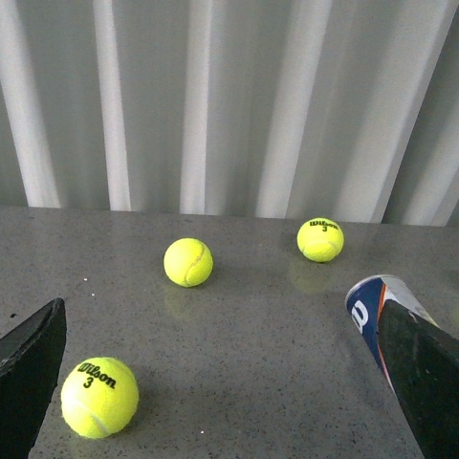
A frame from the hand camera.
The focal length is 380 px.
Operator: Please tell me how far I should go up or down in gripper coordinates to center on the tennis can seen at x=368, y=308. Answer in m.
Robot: down by 0.191 m
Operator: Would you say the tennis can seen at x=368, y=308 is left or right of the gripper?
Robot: right
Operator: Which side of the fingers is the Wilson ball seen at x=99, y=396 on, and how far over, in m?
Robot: left by 0.078 m
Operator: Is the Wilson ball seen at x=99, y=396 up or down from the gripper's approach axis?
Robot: down
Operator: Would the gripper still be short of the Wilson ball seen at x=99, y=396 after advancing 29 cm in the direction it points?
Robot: no
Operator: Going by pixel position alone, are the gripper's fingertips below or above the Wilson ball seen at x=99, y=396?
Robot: above
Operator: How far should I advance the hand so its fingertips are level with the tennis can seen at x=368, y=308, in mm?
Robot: 223 mm
